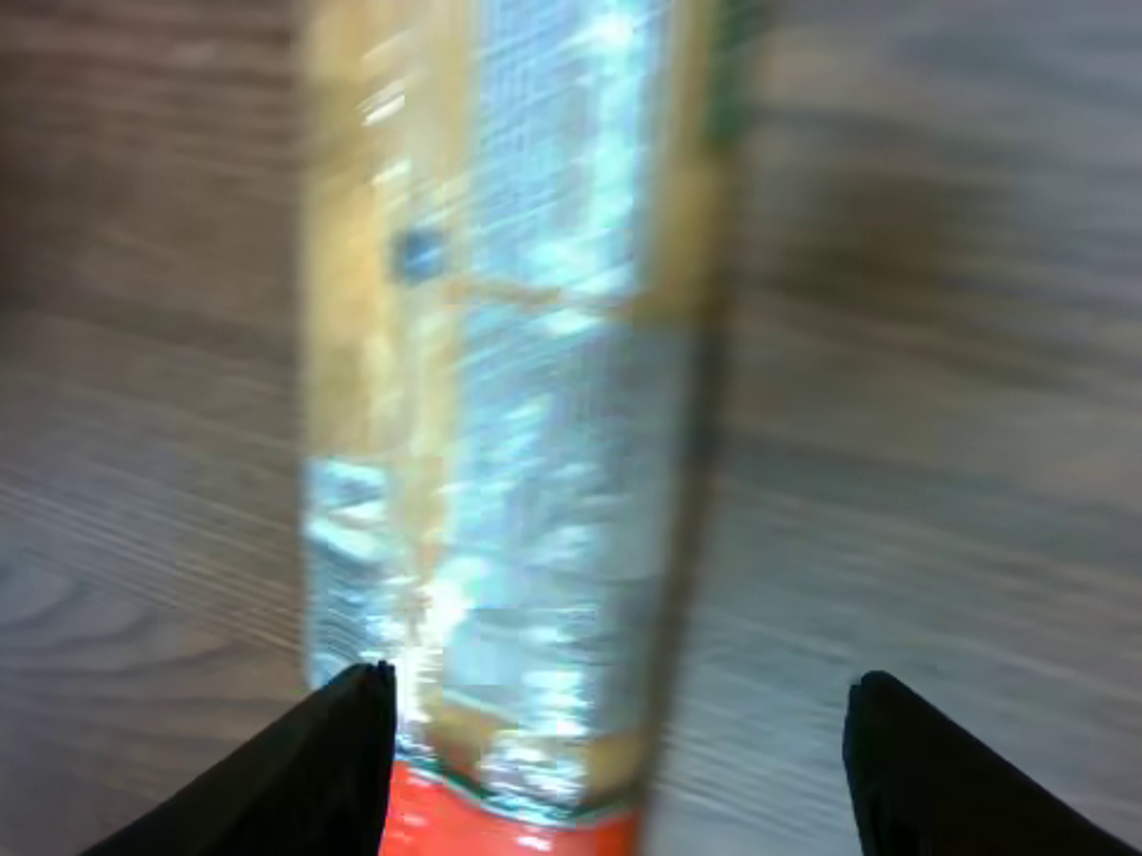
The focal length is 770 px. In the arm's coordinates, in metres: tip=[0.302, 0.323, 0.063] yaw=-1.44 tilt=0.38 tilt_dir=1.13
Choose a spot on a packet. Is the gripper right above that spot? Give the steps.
Packet: pixel (505, 407)
Spot straight below the gripper: (734, 521)
Error right in the image ≈ -0.035 m
Error up in the image ≈ 0.028 m
Image right, in the arm's axes = (cos(yaw), sin(yaw)) = (cos(-1.44), sin(-1.44)) = (0.130, -0.991)
Image up, in the arm's axes = (-sin(yaw), cos(yaw)) = (0.991, 0.130)
Move = error right · image right + error up · image up = -0.035 · (0.130, -0.991) + 0.028 · (0.991, 0.130) = (0.023, 0.038) m
Target = tip + move = (0.302, 0.323) + (0.023, 0.038) = (0.325, 0.361) m
Distance to move = √(0.023² + 0.038²) = 0.044 m
Lined up (within 0.02 m)? 0.044 ≥ 0.02, so no
